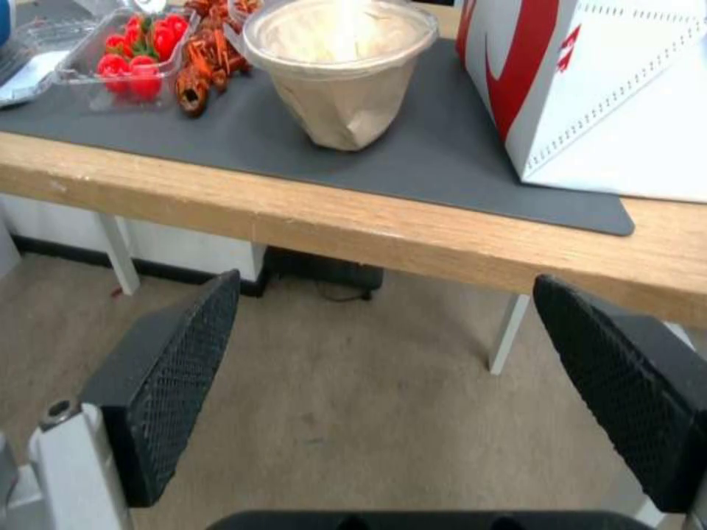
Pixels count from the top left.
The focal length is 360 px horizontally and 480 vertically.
If you measured straight from pixel 96,246 to pixel 408,389 with a ruler, what would you get?
Options: 59 cm | 113 cm
Answer: 113 cm
What is the distance between the camera and pixel 90,308?
Options: 117 cm | 250 cm | 535 cm
Answer: 117 cm
farther from camera: pixel 284,221 or pixel 657,430?
Options: pixel 284,221 | pixel 657,430
Answer: pixel 284,221
In terms of distance to the camera, which is greater: pixel 688,213 or pixel 96,246?
Options: pixel 688,213 | pixel 96,246
Answer: pixel 96,246
In this picture, how far from the camera is pixel 374,362?
Options: 64 cm | 112 cm
Answer: 112 cm
Depth reading at pixel 408,389?
Options: 107 cm | 60 cm
Answer: 107 cm
Can you estimate how far pixel 90,308 is from pixel 688,213?
Options: 305 cm | 145 cm
Answer: 145 cm
